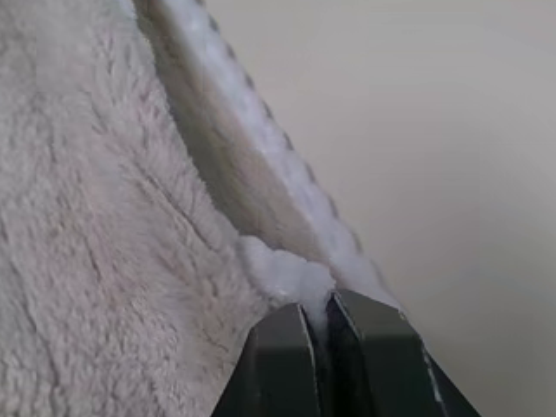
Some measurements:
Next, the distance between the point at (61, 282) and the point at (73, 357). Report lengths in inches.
0.4

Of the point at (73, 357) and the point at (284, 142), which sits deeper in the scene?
point at (284, 142)

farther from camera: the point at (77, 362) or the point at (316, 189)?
point at (316, 189)

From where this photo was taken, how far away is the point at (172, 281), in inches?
3.8

